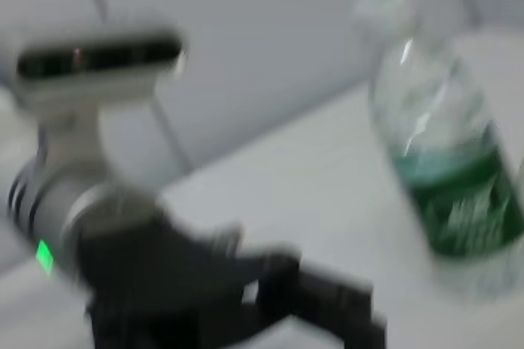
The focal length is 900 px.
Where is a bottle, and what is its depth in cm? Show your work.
Location: (432, 125)
Edges: (393, 162), (492, 122)
Apparent size = √((492 − 393)² + (162 − 122)²) = 107 px
Physical size ≈ 5.4 cm
Distance = focal length × physical size / apparent size = 900 × 5.4 / 107 = 45.4 cm
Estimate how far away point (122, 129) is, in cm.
88.8
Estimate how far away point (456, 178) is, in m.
0.455
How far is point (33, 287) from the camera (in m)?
0.795
